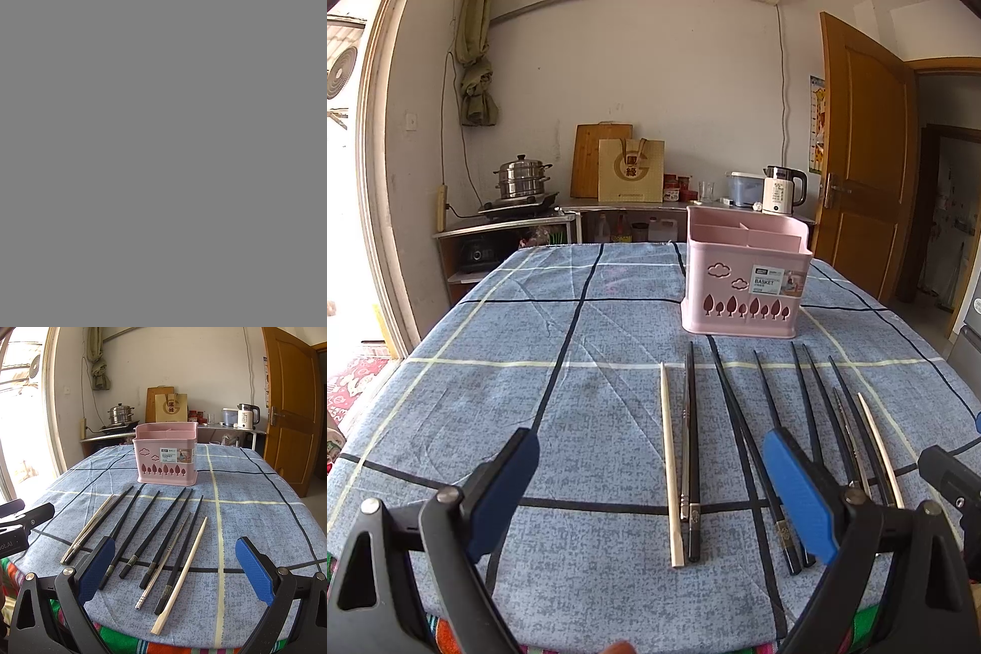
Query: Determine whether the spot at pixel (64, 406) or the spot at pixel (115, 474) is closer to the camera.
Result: the spot at pixel (115, 474)
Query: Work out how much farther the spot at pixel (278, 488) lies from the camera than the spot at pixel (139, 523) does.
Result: around 5.1 cm
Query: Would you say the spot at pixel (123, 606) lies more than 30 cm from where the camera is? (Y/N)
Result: N
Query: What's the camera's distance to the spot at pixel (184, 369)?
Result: around 133.1 cm
